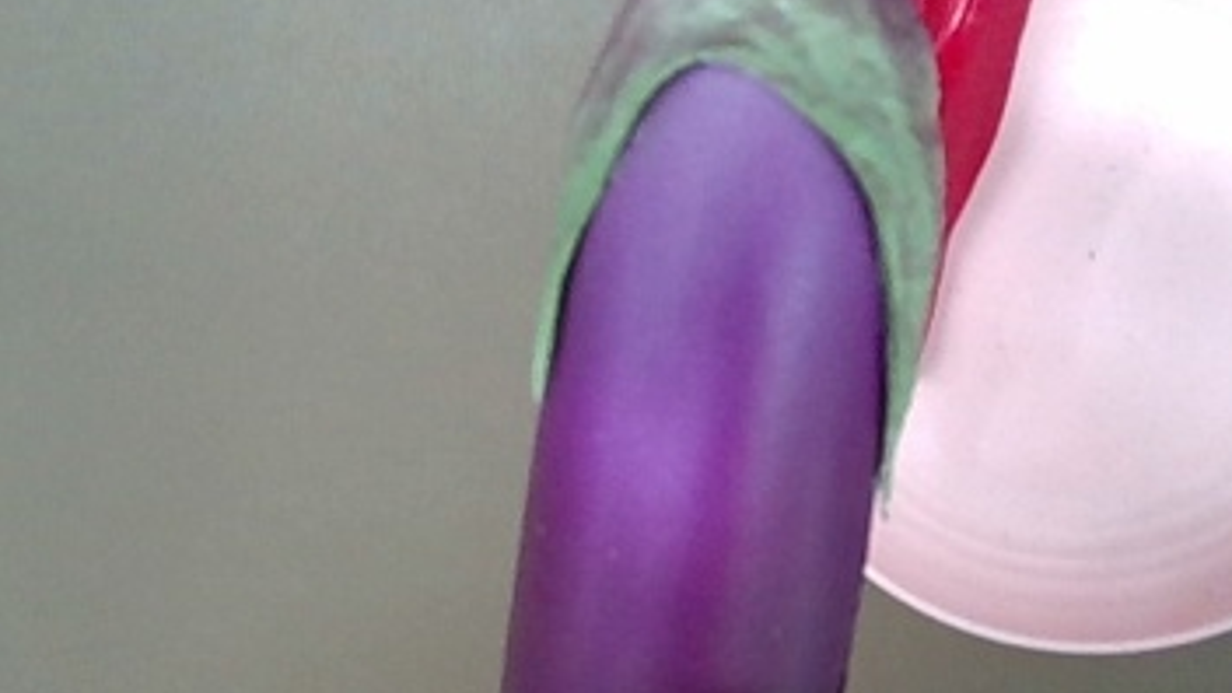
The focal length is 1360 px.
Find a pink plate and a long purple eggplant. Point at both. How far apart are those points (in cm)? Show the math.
Pink plate: at (1219, 302), depth ≈ 36.9 cm
Long purple eggplant: at (750, 215), depth ≈ 11.0 cm
Offset across the image ≈ 13.1 cm
Depth offset = 36.9 - 11.0 = 25.9 cm
Straight-line distance = √(offset across the image² + depth offset²) = √(13.1² + 25.9²) = 29.0 cm
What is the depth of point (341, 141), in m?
0.38
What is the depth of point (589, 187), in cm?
11.5
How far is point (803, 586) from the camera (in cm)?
11.6
